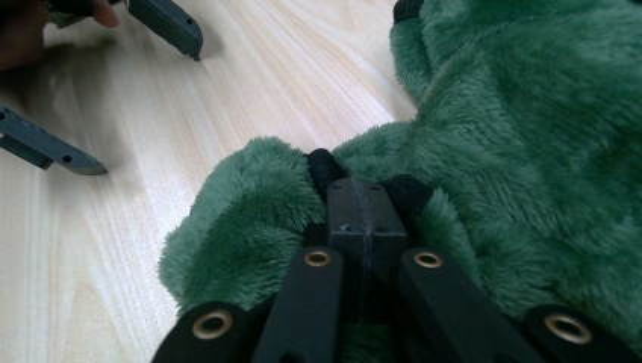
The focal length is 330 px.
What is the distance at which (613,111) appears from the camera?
83mm

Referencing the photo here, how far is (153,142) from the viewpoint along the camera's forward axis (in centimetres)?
16.7

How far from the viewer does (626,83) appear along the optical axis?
83 millimetres

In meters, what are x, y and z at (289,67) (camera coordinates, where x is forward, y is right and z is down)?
(0.174, -0.016, -0.060)

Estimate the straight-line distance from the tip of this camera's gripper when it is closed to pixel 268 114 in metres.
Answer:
0.072

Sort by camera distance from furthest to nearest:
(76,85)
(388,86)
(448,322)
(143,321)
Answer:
(76,85), (388,86), (143,321), (448,322)

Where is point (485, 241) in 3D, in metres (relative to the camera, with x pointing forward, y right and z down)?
(0.080, 0.040, 0.015)

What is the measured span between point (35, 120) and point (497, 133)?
0.798ft

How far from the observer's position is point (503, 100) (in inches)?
3.99

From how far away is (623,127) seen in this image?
8.3 centimetres

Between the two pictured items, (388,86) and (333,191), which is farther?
(388,86)

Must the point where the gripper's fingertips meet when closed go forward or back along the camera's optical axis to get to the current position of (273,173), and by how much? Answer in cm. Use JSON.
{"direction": "back", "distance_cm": 1.8}

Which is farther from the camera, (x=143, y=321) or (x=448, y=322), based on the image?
(x=143, y=321)

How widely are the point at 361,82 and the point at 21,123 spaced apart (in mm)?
147

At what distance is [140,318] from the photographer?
4.93 inches

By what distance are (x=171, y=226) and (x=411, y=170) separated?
10.5 cm

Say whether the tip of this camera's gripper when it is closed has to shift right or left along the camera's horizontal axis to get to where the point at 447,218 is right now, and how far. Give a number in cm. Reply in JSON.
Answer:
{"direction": "right", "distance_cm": 2.3}

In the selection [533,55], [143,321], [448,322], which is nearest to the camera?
[448,322]

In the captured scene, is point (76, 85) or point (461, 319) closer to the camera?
point (461, 319)

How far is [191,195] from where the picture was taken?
0.485 ft

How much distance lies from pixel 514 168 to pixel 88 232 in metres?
0.170

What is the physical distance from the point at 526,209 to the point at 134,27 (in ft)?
0.827

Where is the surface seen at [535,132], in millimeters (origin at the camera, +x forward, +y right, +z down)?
(86, 57, -13)

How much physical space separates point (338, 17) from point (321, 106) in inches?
2.55

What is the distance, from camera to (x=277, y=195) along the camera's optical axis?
0.296 feet

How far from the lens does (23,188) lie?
169 mm

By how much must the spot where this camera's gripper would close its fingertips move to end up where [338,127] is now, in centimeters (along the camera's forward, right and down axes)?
(3.7, -0.1, -3.1)
